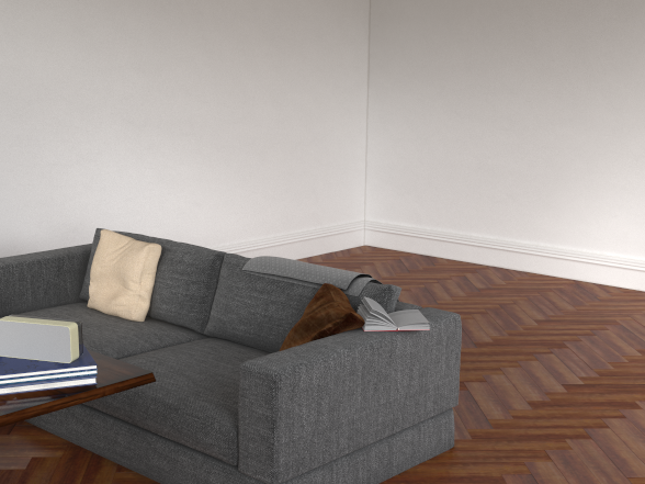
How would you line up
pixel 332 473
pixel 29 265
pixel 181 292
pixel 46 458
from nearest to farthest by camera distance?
pixel 332 473 < pixel 46 458 < pixel 181 292 < pixel 29 265

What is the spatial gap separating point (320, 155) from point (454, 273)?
1677 mm

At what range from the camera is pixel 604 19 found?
7.75 meters

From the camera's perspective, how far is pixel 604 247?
314 inches

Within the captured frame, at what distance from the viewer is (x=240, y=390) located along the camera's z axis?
144 inches

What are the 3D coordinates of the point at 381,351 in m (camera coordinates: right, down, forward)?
(0.24, 0.45, 4.01)

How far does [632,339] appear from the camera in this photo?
21.0 ft

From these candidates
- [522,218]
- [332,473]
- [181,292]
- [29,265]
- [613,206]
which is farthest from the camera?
[522,218]

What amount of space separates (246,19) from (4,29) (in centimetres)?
224

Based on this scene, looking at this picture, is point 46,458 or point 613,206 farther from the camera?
point 613,206

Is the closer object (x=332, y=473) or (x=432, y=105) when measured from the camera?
(x=332, y=473)

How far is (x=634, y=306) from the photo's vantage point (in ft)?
23.9

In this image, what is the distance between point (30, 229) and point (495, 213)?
4.01 meters

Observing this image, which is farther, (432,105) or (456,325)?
(432,105)

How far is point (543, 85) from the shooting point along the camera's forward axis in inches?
321

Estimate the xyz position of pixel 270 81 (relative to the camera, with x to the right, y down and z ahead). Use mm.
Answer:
(-446, -1357, 8339)

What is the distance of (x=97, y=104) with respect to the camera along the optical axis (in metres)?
7.02

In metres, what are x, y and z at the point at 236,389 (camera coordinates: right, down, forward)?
(-0.37, 0.63, 4.11)

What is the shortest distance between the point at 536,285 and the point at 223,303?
3.71 m

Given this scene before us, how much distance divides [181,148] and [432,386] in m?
3.95

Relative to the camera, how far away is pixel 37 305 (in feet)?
18.2

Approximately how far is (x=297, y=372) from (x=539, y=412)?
1.89 meters

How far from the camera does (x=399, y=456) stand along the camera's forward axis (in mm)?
4217
